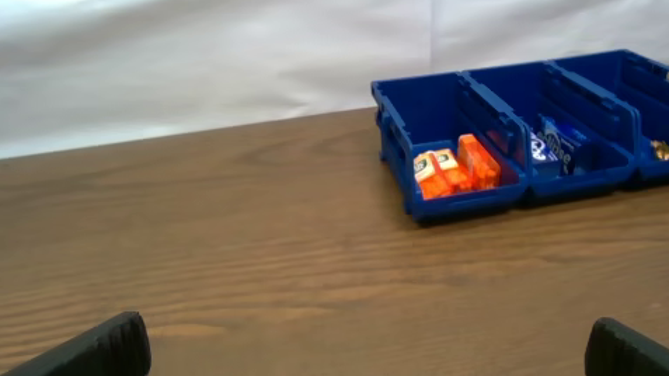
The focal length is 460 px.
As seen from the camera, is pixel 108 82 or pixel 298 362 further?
pixel 108 82

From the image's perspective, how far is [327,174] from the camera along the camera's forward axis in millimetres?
489

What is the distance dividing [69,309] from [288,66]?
14.11 inches

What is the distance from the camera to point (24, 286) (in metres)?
0.39

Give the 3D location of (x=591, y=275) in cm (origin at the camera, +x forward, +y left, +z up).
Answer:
(32.7, -19.0, -6.5)

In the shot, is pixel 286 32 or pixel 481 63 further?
pixel 481 63

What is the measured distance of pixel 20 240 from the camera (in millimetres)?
441

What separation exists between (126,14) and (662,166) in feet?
1.89

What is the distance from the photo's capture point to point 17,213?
1.588ft

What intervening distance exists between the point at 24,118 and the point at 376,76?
1.456 ft

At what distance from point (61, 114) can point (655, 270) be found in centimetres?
65.0

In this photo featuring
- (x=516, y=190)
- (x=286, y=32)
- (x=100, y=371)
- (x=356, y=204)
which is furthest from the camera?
(x=286, y=32)

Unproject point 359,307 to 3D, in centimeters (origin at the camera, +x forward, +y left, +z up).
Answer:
(32.8, -1.9, -8.6)

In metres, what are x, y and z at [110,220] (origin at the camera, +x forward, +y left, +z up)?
(0.454, 0.218, -0.032)

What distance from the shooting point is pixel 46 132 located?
0.59m

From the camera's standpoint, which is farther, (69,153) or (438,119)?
(69,153)

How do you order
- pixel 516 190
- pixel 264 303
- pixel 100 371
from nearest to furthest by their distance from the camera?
1. pixel 100 371
2. pixel 264 303
3. pixel 516 190

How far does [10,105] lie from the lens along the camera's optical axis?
0.57m

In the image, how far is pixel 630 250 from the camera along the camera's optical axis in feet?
1.12

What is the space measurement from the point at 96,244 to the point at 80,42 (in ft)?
0.86

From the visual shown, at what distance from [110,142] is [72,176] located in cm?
8.0

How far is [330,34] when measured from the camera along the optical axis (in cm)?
55.8

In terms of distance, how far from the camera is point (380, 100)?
427mm
